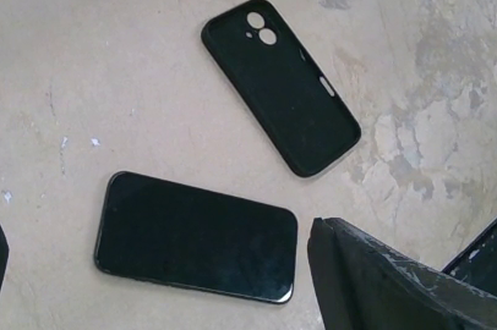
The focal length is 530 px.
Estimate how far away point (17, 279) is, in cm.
33.1
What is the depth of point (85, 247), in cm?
35.0
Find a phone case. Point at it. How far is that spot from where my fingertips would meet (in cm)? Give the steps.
Where the fingertips would meet: at (158, 231), depth ≈ 14.8 cm
Phone case: at (274, 75), depth ≈ 43.7 cm
Forward = object depth − fingertip depth = 43.7 − 14.8 = 28.9 cm
Right of the fingertips ≈ 8.1 cm
Down from the fingertips ≈ -8.0 cm
Distance = √(forward² + right² + down²) = √(28.9² + 8.1² + (-8.0)²) = 31.1 cm
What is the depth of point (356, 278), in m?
0.115
